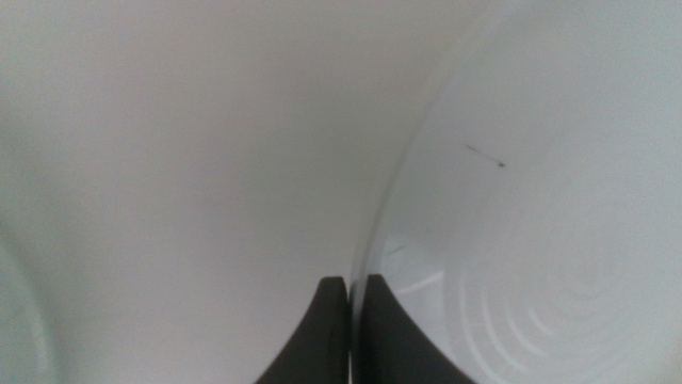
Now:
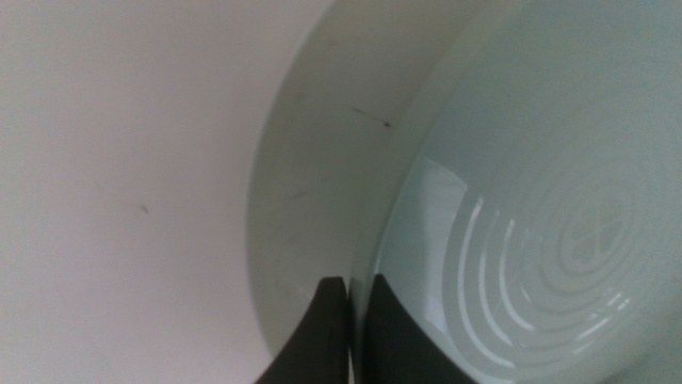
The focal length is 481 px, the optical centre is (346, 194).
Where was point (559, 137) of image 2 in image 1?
out of view
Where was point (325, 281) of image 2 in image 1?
on the gripper
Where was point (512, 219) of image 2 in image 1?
out of view
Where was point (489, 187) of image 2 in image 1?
out of view
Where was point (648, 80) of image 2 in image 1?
out of view
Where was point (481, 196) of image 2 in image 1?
out of view
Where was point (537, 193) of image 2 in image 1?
out of view
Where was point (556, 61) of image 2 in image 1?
out of view
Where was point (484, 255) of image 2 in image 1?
out of view
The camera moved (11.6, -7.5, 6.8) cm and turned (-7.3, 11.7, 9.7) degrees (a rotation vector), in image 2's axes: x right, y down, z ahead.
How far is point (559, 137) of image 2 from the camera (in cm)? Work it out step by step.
Match in image 1: out of view, so can't triangulate
Estimated depth ~ 17.0 cm
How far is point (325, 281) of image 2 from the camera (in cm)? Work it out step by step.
Match in image 1: it moves with the camera, so can't triangulate
Estimated depth ~ 11.5 cm
